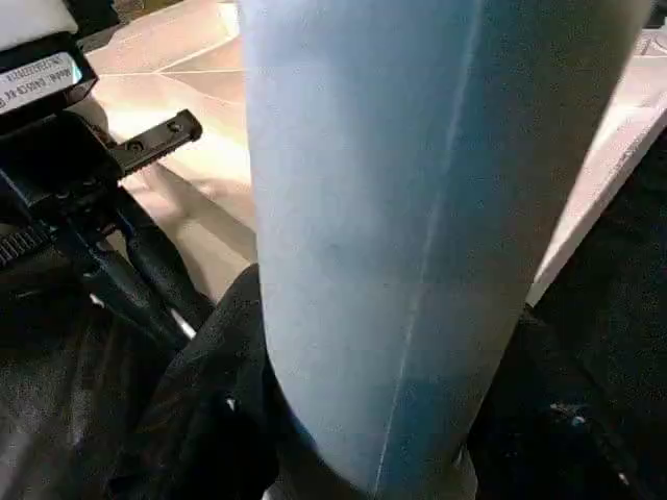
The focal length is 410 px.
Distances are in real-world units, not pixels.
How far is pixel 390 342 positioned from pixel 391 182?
0.022m

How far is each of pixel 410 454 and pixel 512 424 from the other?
0.056ft

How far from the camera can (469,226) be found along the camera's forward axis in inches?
1.85

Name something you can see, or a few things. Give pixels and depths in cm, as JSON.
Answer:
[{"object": "tube", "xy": [416, 209], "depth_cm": 4.6}]

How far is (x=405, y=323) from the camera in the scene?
54mm

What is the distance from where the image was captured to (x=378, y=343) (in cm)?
5.6

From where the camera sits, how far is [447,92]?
0.130 ft

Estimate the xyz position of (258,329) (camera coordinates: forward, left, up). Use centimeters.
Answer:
(7.4, 1.4, -1.4)

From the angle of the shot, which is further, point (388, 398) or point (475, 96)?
point (388, 398)

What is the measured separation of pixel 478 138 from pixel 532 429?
0.148ft

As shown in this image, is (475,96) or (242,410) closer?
(475,96)

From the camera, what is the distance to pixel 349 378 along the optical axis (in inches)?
2.37

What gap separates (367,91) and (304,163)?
1.1 cm

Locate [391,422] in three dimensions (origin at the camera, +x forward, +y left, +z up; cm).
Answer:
(6.3, -0.9, -2.6)

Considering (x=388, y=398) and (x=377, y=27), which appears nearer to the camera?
(x=377, y=27)

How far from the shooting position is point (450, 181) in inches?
1.73

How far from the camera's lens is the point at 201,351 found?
6.9cm

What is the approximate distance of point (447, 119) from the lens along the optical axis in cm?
4.1
